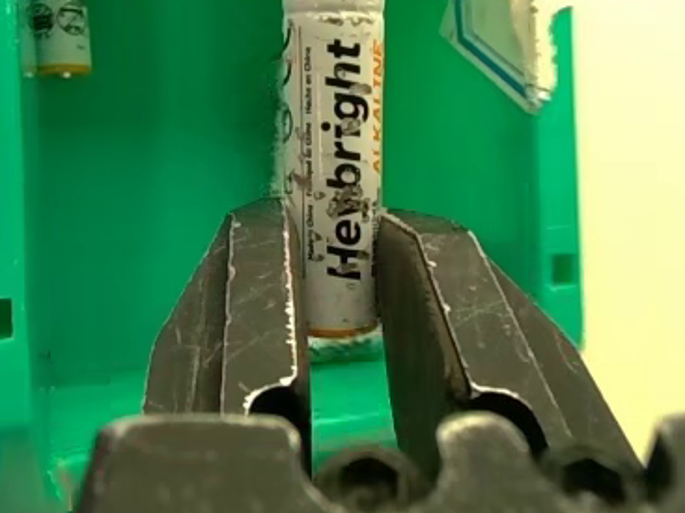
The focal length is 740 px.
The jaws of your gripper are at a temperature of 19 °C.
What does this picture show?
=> Your dark, scratched gripper jaws are on either side of a worn white Heybright battery in a green bin.
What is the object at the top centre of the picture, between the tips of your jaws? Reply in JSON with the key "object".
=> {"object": "Heybright alkaline battery"}
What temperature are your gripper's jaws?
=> 19 °C
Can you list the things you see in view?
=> Batteries, a green bin, gripper jaws, a white-and-blue item
Which is closer to where the photo was taken from, the point at (560, 185) or the point at (613, 441)? Reply in plain English.
=> Should be the point at (613, 441).
please estimate depth for the point at (256, 413)
Reply in plain English.
=> 62 millimetres or so.
From this vantage point, how far off is the white battery at (331, 83)? Reply in plain English.
=> It's roughly 98 millimetres from the lens.
